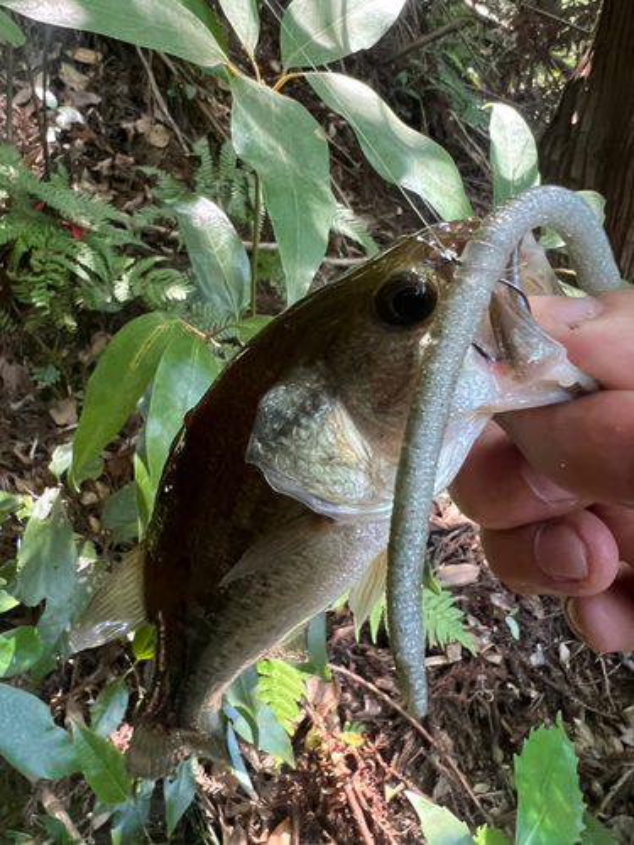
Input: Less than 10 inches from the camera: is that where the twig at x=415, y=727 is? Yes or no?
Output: No
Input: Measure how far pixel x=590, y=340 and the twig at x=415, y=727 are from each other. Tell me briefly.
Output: The direct distance between pixel x=590, y=340 and the twig at x=415, y=727 works out to 12.9 inches.
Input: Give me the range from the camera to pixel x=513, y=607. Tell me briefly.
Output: Pixel x=513, y=607 sits 19.5 inches from the camera.
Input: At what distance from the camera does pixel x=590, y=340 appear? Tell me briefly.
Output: The z-distance from the camera to pixel x=590, y=340 is 6.8 inches.
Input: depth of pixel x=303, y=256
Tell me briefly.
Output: Seen from the camera, pixel x=303, y=256 lies at a depth of 7.6 inches.
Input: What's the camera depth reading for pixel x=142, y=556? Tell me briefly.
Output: Pixel x=142, y=556 lies at roughly 10.2 inches from the camera.
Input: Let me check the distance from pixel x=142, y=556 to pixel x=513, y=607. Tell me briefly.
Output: The 3D distance between pixel x=142, y=556 and pixel x=513, y=607 comes to 12.1 inches.
